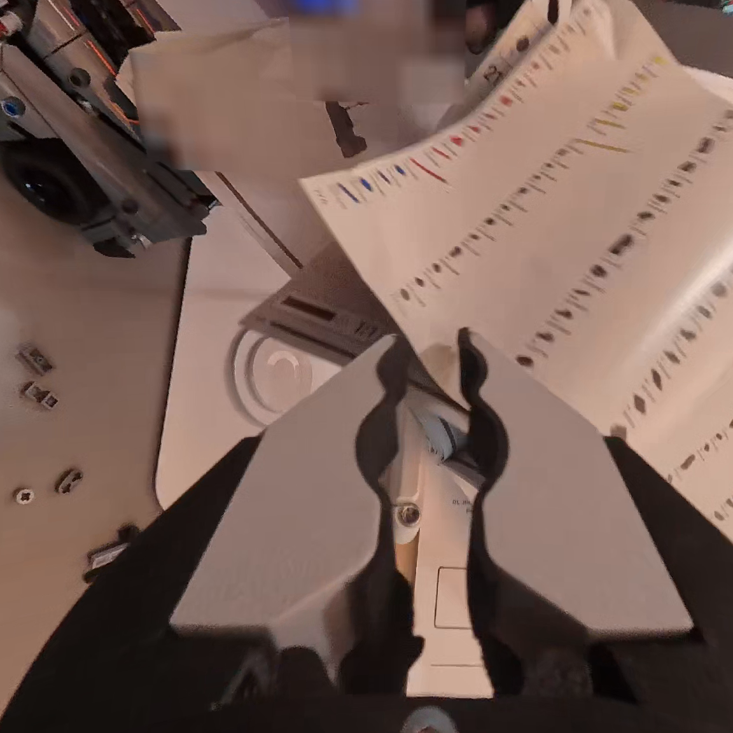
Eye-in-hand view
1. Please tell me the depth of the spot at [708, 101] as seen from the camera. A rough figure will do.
0.21 metres
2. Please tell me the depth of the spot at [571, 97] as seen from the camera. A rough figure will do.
0.21 metres
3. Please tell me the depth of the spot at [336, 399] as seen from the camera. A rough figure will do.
0.10 metres
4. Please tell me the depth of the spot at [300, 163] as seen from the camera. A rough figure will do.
0.27 metres
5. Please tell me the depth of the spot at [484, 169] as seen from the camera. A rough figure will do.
0.19 metres
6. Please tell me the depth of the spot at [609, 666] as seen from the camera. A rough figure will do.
0.06 metres
